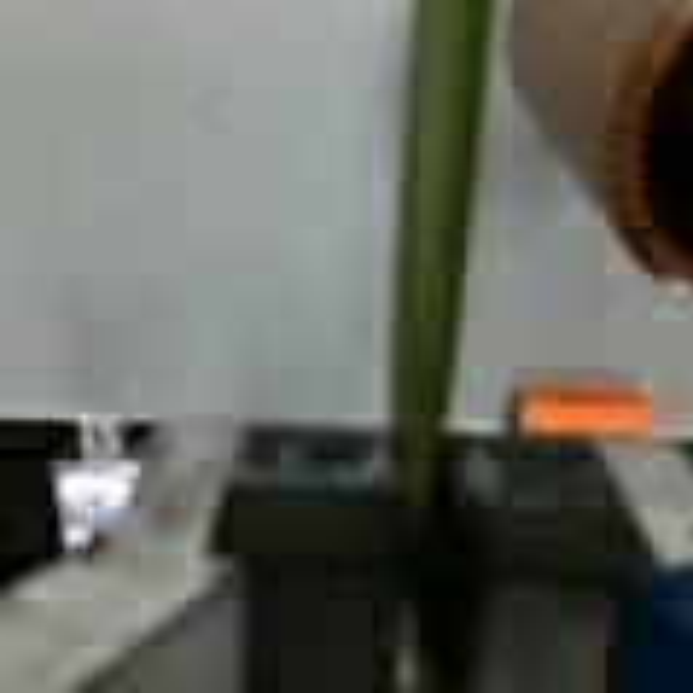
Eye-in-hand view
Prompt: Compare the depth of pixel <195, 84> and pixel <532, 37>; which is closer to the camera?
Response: pixel <532, 37>

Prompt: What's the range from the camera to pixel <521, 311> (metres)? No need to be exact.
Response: about 0.39m

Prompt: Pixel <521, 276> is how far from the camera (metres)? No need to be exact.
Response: about 0.38m

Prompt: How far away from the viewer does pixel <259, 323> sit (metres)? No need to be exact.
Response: about 0.39m

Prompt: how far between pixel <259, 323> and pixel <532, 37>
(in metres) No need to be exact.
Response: about 0.17m

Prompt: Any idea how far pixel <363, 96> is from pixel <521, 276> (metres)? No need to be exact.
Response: about 0.10m

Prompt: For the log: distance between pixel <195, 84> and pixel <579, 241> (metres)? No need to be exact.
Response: about 0.17m

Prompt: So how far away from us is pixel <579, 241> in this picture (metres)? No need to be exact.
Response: about 0.37m

